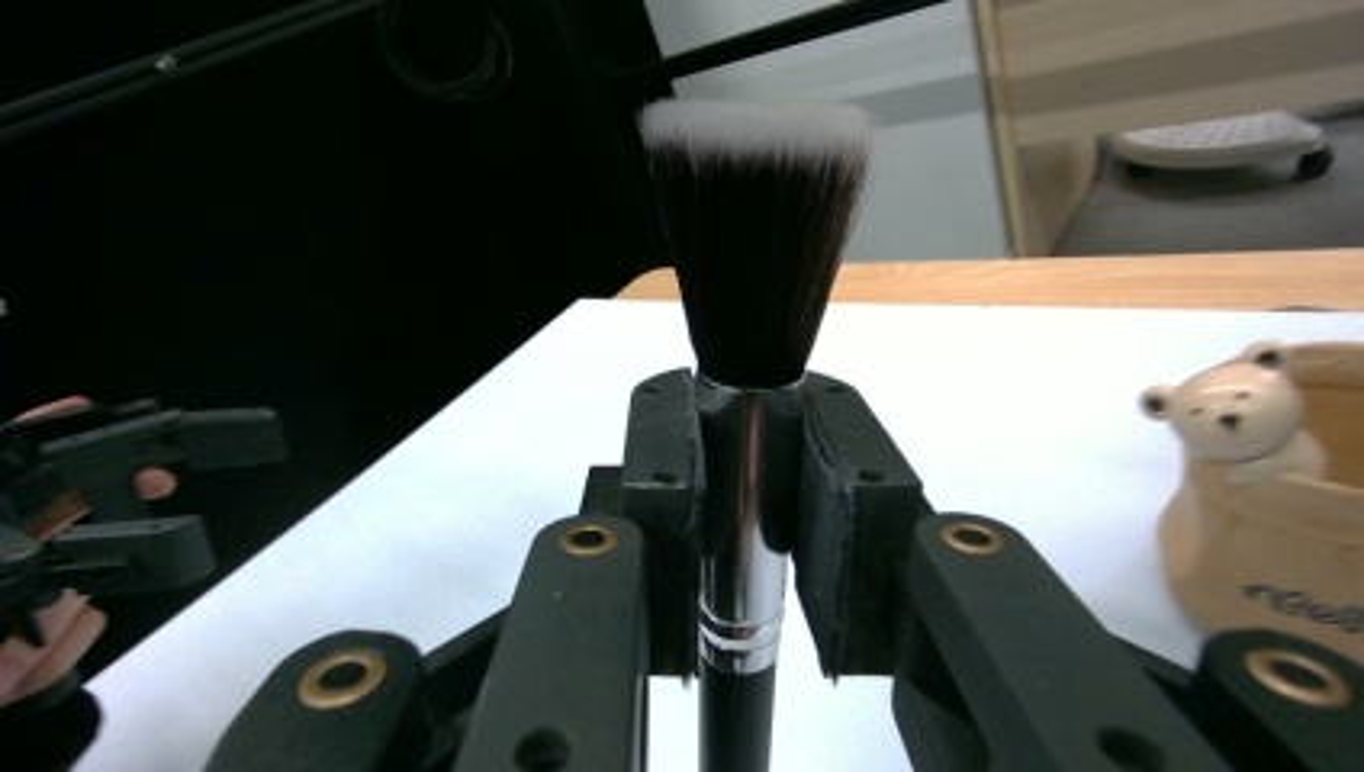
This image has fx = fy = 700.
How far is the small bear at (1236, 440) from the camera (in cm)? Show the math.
True span ≈ 3.2 cm
Edges: (1211, 369), (1251, 481)
Apparent span = √((1251 - 1211)² + (481 - 369)²) = 119 px
Distance = focal length × true span / apparent span = 700 × 3.2 / 119 = 18.8 cm
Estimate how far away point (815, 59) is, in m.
1.502
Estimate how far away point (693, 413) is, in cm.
9.0
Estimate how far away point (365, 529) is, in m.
0.495
